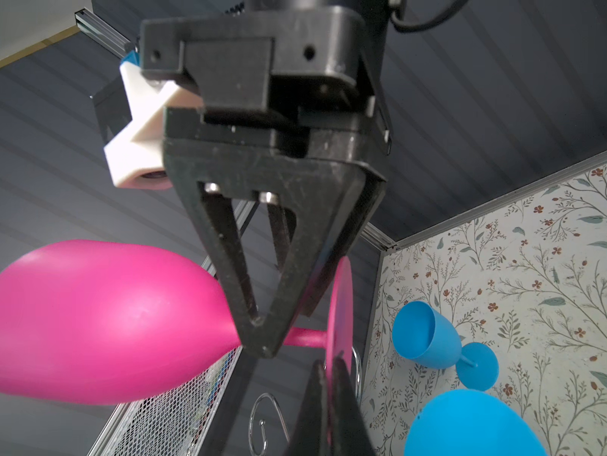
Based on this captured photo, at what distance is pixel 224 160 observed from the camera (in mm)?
80

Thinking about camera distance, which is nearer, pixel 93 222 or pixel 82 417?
pixel 82 417

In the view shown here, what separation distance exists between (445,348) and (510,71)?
441 millimetres

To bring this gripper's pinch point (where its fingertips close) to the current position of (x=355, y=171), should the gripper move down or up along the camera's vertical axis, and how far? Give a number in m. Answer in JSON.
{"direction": "up", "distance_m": 0.065}

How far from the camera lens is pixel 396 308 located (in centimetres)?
64.9

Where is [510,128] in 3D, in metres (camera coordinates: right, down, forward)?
(0.410, -0.184, 0.466)

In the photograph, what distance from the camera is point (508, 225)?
48.5 cm

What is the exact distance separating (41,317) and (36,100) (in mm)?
623

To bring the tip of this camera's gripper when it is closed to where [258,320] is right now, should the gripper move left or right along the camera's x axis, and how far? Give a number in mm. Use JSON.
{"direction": "left", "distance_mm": 26}

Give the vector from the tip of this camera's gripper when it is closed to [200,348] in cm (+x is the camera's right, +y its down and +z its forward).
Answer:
(-5.8, 0.4, 3.6)

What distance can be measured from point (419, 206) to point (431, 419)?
63.0cm

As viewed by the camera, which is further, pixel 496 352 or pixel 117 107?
pixel 496 352

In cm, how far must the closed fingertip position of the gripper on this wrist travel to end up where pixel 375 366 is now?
61.8

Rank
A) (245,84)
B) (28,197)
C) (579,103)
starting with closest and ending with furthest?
(245,84) < (579,103) < (28,197)

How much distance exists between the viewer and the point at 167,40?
0.072m

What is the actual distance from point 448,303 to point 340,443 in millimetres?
565

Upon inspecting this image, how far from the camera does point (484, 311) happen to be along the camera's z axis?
451 millimetres

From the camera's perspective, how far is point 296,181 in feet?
0.238

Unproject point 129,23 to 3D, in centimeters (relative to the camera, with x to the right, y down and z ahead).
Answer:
(-37.9, -42.1, 60.1)

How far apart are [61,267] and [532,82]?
629 millimetres

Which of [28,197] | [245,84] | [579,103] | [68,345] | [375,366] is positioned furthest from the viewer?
[375,366]

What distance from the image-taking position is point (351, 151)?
0.228 feet

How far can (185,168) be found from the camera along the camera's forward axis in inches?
3.42

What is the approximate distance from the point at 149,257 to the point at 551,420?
0.497 meters

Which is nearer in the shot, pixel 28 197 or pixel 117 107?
pixel 117 107

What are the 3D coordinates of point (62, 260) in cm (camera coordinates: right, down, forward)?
(-11.8, 1.5, 13.8)

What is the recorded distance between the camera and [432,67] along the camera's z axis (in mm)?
442
